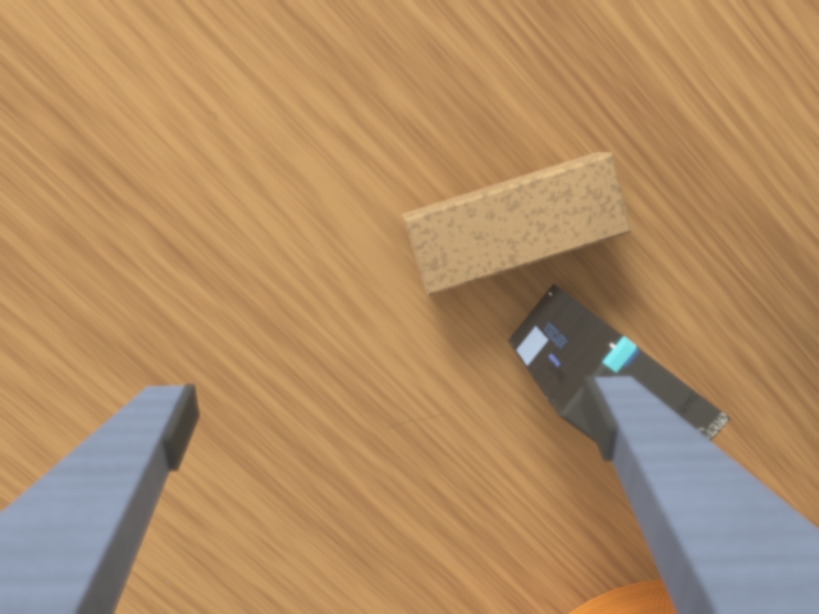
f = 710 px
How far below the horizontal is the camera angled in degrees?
78°

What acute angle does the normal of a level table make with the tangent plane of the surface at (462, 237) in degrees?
90°

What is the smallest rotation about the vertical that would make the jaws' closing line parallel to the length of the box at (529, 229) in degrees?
17°

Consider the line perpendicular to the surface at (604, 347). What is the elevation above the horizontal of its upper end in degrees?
0°

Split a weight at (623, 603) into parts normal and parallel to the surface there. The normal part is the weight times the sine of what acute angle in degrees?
0°

